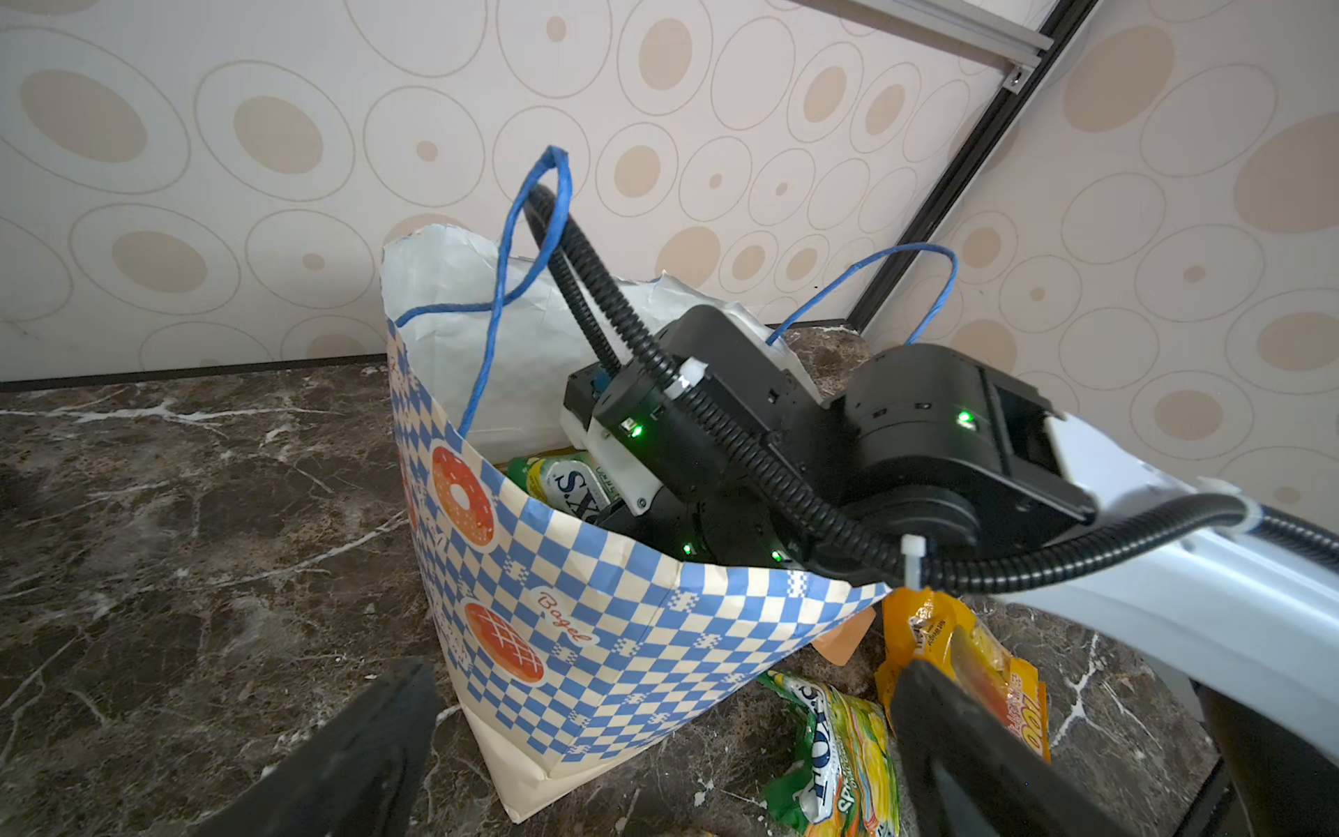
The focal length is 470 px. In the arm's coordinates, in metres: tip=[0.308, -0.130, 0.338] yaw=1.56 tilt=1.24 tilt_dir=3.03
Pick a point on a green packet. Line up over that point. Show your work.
Green packet: pixel (834, 797)
Where the gripper would land: (532, 835)
Error right in the image ~ 0.200 m
Error up in the image ~ 0.015 m
Image right, in the arm's axes = (cos(yaw), sin(yaw)) = (cos(1.56), sin(1.56)) = (0.011, 1.000)
Image up, in the arm's axes = (-sin(yaw), cos(yaw)) = (-1.000, 0.011)
Move = error right * image right + error up * image up = 0.200 * (0.011, 1.000) + 0.015 * (-1.000, 0.011) = (-0.013, 0.200) m
New position = tip + move = (0.308, -0.130) + (-0.013, 0.200) = (0.295, 0.070) m
Length of the move = sqrt((-0.013)**2 + 0.200**2) = 0.200 m
Lined up already (within 0.02 m)? 0.200 >= 0.02, so no
